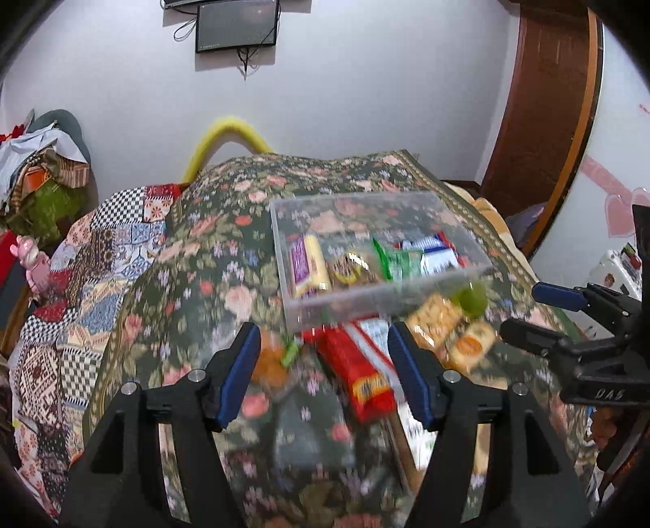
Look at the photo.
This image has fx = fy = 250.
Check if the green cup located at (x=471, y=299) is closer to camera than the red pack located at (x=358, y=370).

no

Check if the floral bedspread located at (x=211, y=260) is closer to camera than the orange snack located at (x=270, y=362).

no

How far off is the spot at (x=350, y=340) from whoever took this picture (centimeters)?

~21.1 cm

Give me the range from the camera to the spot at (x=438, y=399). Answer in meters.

~0.065 m

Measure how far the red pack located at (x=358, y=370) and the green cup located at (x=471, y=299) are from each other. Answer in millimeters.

~181 mm

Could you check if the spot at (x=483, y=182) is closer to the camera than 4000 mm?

yes

